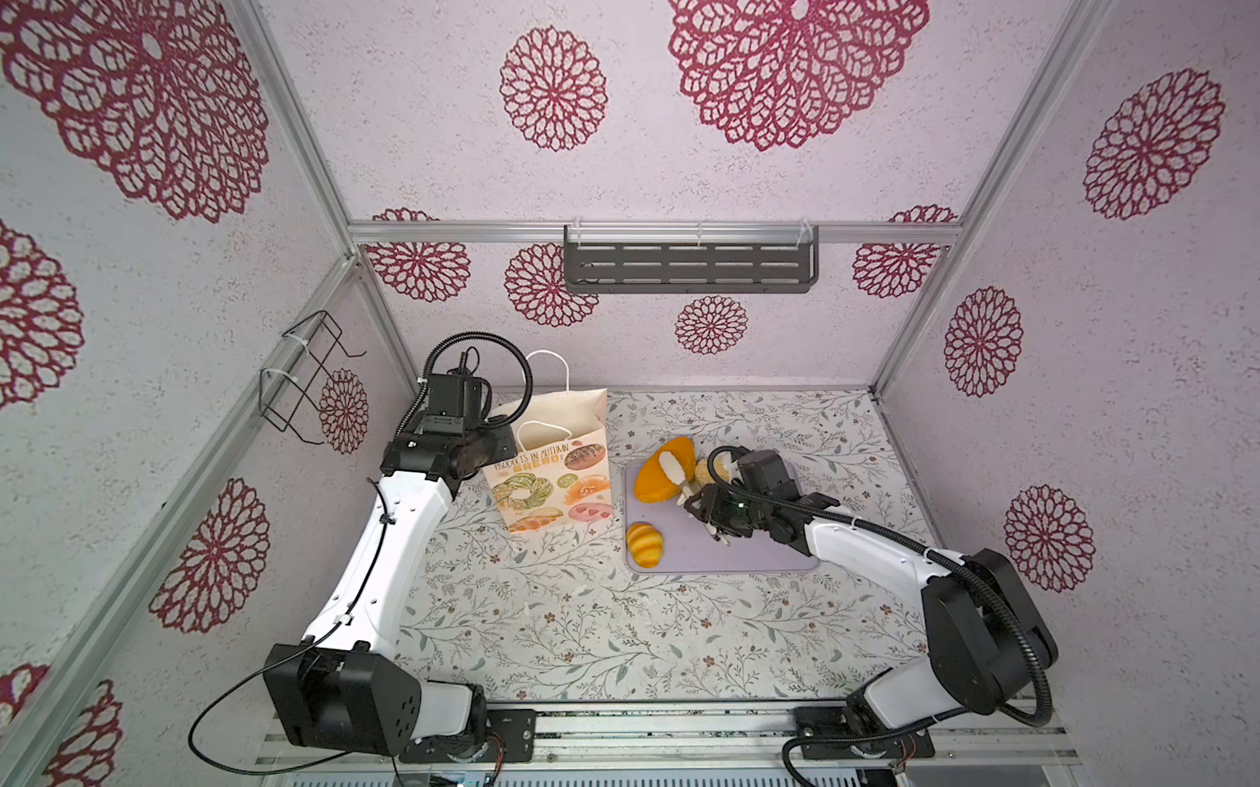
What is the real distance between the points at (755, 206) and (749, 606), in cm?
75.0
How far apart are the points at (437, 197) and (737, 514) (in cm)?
78.8
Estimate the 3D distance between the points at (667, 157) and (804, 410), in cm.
65.7
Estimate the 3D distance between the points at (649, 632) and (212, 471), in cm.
68.4
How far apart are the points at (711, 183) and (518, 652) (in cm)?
90.5
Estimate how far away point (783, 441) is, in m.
1.136
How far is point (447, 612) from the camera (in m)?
0.882
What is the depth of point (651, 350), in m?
1.206
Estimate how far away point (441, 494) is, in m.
0.516
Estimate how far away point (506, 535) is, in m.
0.983
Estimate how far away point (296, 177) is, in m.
0.837
